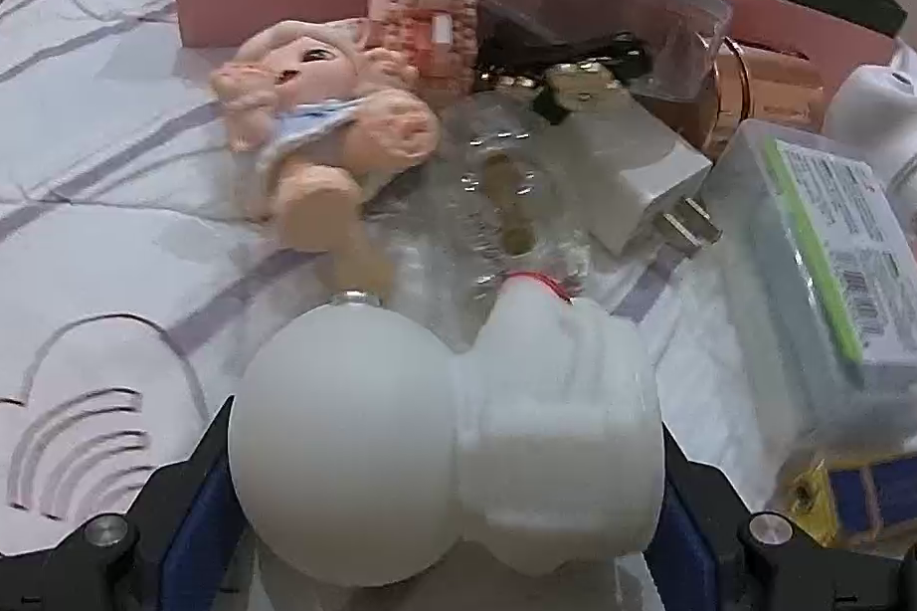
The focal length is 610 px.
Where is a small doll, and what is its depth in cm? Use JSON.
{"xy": [327, 115], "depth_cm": 12.3}
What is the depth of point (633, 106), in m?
0.17
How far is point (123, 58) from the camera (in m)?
0.18
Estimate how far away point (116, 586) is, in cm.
6.5
